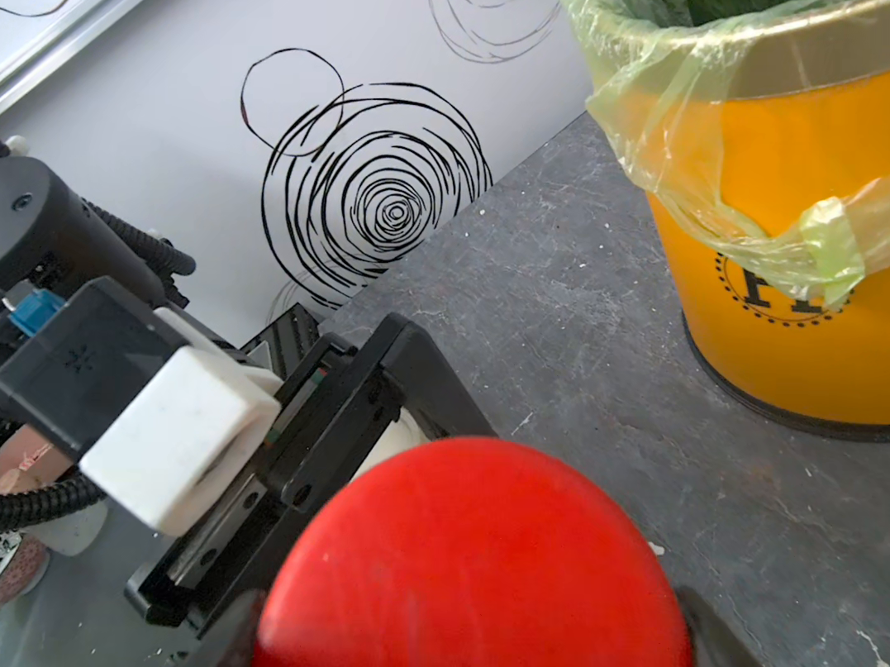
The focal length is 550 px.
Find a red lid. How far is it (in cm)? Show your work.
Location: (471, 652)
Edges: (261, 619), (682, 619)
Apparent size = 682 - 261 = 421 px
True size ~ 6.1 cm
Distance = focal length * true size / apparent size = 550 * 6.1 / 421 = 8.0 cm
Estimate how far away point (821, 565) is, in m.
0.316
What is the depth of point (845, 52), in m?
0.192
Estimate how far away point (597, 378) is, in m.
0.468
